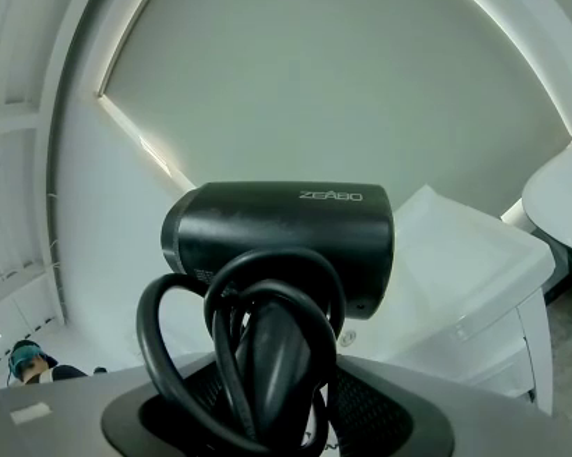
How far is point (211, 92) from me, looking through this camera? Reply in plain English.
Answer:
Looks like 841 mm.
How far is point (422, 304) from me, looking through this camera? Reply in plain English.
Answer:
Looks like 405 mm.
How far is point (212, 152) from me, looking through this camera? Reply in plain English.
Answer:
Looks like 922 mm.
How far is point (282, 155) from me, looking through this camera? Reply in plain English.
Answer:
Looks like 848 mm.
